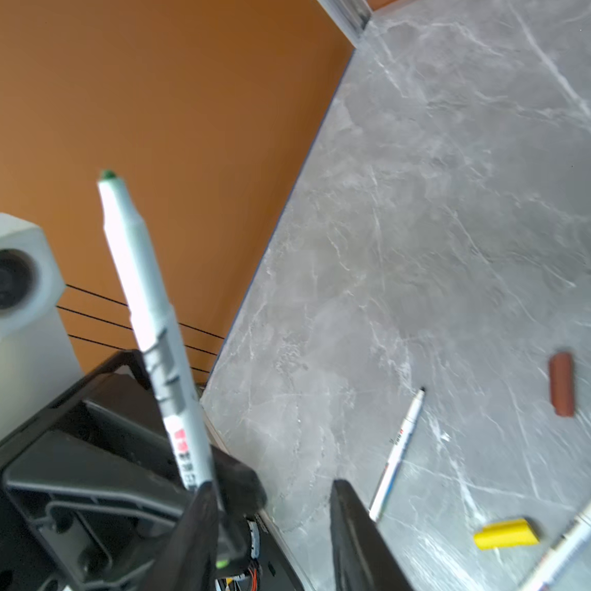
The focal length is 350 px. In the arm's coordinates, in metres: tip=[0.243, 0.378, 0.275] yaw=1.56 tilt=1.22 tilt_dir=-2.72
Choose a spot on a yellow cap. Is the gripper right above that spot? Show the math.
Yellow cap: at (503, 533)
Going straight down, the gripper lands at: (550, 515)
Error right in the picture ≈ -0.031 m
Error up in the picture ≈ -0.009 m
Picture right, in the arm's axes = (cos(yaw), sin(yaw)) = (cos(1.56), sin(1.56)) = (0.011, 1.000)
Picture up, in the arm's axes = (-sin(yaw), cos(yaw)) = (-1.000, 0.011)
Move = error right × picture right + error up × picture up = -0.031 × (0.011, 1.000) + (-0.009) × (-1.000, 0.011) = (0.009, -0.031) m
New position = tip + move = (0.243, 0.378) + (0.009, -0.031) = (0.252, 0.347) m
Length of the move = √(0.009² + (-0.031)²) = 0.032 m
Lined up (within 0.02 m)? 0.032 ≥ 0.02, so no
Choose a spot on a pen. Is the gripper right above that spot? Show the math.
Pen: at (558, 557)
Going straight down, the gripper lands at: (550, 515)
Error right in the picture ≈ -0.004 m
Error up in the picture ≈ -0.022 m
Picture right, in the arm's axes = (cos(yaw), sin(yaw)) = (cos(1.56), sin(1.56)) = (0.011, 1.000)
Picture up, in the arm's axes = (-sin(yaw), cos(yaw)) = (-1.000, 0.011)
Move = error right × picture right + error up × picture up = -0.004 × (0.011, 1.000) + (-0.022) × (-1.000, 0.011) = (0.022, -0.004) m
New position = tip + move = (0.243, 0.378) + (0.022, -0.004) = (0.265, 0.374) m
Length of the move = √(0.022² + (-0.004)²) = 0.022 m
Lined up (within 0.02 m)? 0.022 ≥ 0.02, so no
